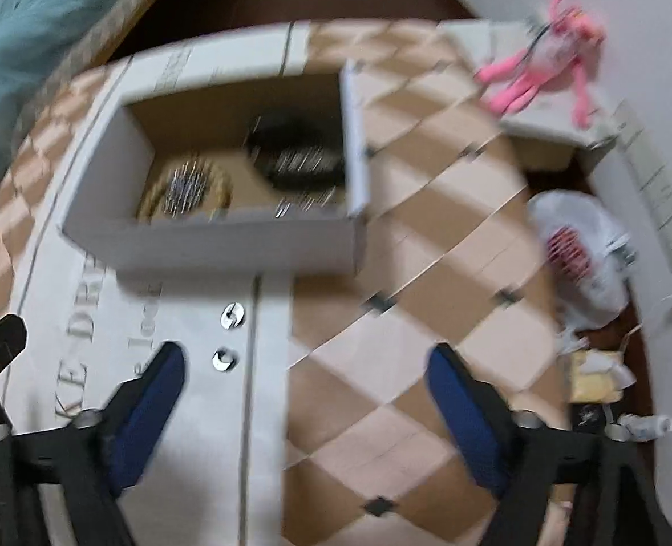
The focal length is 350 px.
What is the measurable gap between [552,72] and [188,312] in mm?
843

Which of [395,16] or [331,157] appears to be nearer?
[331,157]

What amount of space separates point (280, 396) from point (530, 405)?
0.491 feet

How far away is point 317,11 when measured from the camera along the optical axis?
1.192 meters

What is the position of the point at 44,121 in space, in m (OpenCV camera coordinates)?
(-0.399, -0.205, 0.326)

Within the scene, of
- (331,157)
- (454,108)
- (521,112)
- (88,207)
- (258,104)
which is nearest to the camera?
(88,207)

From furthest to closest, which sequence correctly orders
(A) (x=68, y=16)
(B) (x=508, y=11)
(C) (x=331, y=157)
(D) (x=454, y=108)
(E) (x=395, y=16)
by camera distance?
(E) (x=395, y=16) > (B) (x=508, y=11) > (A) (x=68, y=16) > (D) (x=454, y=108) > (C) (x=331, y=157)

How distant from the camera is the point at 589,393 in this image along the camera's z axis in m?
0.494

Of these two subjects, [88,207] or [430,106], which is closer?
[88,207]

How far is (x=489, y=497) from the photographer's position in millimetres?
159

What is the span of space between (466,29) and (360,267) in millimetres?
886

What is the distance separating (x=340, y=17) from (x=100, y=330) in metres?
1.445

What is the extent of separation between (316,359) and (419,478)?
93mm

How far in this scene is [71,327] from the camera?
0.210 metres

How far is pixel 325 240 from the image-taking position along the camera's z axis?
177 millimetres

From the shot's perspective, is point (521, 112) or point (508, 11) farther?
point (508, 11)

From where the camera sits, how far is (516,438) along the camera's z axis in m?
0.067

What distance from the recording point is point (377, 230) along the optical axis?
23.1cm

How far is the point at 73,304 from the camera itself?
21.7cm

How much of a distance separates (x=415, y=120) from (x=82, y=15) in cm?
69.0

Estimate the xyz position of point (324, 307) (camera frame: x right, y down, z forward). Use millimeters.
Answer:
(-7, 21, 211)

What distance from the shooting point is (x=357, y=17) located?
3.774 ft

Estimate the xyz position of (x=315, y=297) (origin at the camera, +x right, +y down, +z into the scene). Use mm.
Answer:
(-13, 15, 214)
